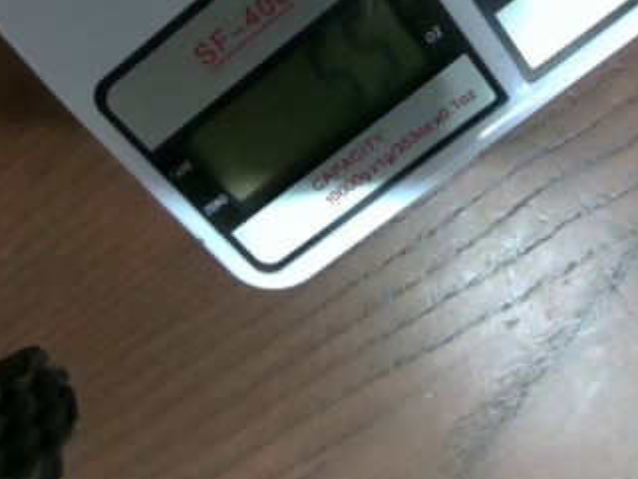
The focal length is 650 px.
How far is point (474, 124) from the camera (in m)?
0.141
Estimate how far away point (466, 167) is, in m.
0.161
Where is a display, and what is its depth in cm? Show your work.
Position in the image: (340, 78)
Edge pixels: (208, 174), (404, 30)
Size in pixels = sqrt((404 - 208)^2 + (174 - 30)^2) = 243 px
Actual size: about 5.2 cm
Depth = focal length * actual size / size in pixels = 650 * 5.2 / 243 = 13.9 cm
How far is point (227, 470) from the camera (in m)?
0.181
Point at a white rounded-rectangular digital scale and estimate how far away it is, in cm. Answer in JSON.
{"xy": [301, 6], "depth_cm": 13.0}
